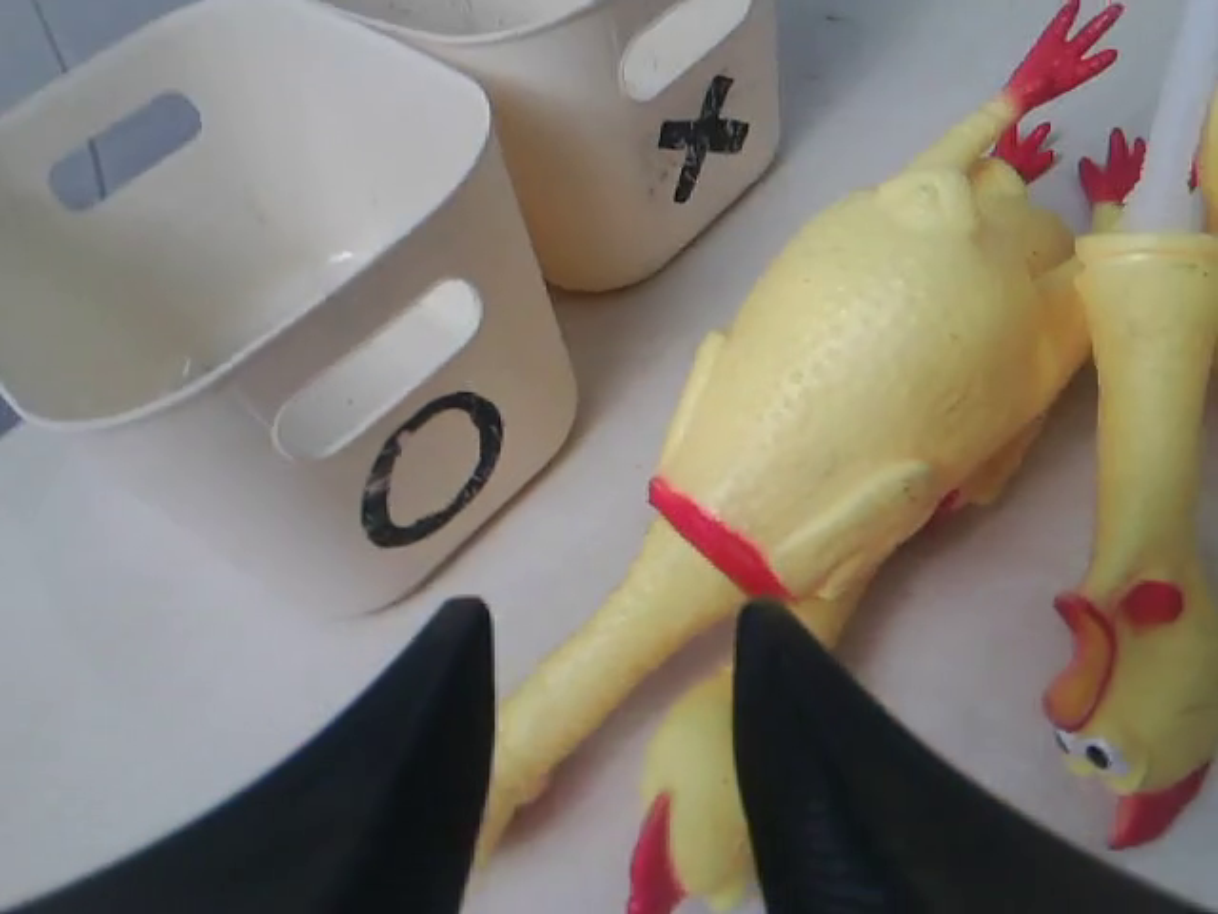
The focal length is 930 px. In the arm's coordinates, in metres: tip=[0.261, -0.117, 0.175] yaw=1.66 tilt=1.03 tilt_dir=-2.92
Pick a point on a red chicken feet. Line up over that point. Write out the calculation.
Red chicken feet: at (1055, 67)
Spot straight below the gripper: below the picture
Offset right in the picture ≈ 0.132 m
Offset up in the picture ≈ 0.240 m
Picture right, in the arm's axes = (cos(yaw), sin(yaw)) = (cos(1.66), sin(1.66)) = (-0.089, 0.996)
Picture up, in the arm's axes = (-sin(yaw), cos(yaw)) = (-0.996, -0.089)
Move = offset right × picture right + offset up × picture up = 0.132 × (-0.089, 0.996) + 0.240 × (-0.996, -0.089) = (-0.251, 0.110) m
New position = tip + move = (0.261, -0.117) + (-0.251, 0.110) = (0.010, -0.007) m
Distance to move = √((-0.251)² + 0.110²) = 0.274 m
Lined up already (within 0.02 m)? 0.274 ≥ 0.02, so no
